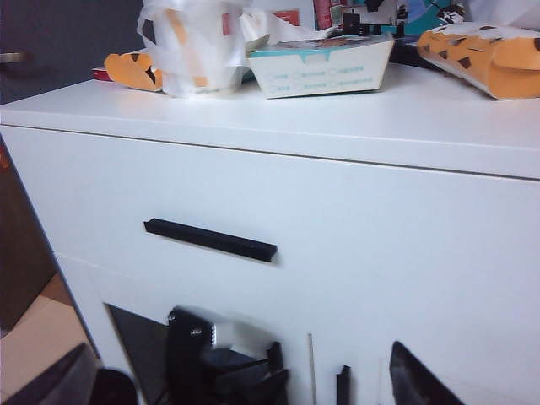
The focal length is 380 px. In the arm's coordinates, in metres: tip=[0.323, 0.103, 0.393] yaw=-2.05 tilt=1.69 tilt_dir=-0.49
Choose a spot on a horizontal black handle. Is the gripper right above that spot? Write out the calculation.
Horizontal black handle: at (212, 240)
Spot straight below the gripper: (244, 390)
Gap right in the image: about -0.064 m
Gap up in the image: about 0.237 m
Image right, in the arm's axes = (cos(yaw), sin(yaw)) = (cos(-2.05), sin(-2.05)) = (-0.461, -0.887)
Image up, in the arm's axes = (-sin(yaw), cos(yaw)) = (0.887, -0.461)
Move = gap right * image right + gap up * image up = -0.064 * (-0.461, -0.887) + 0.237 * (0.887, -0.461) = (0.240, -0.052) m
Target = tip + move = (0.323, 0.103) + (0.240, -0.052) = (0.563, 0.051) m
Length of the move = sqrt(0.240^2 + (-0.052)^2) = 0.246 m
Lined up (within 0.02 m)? 0.246 >= 0.02, so no
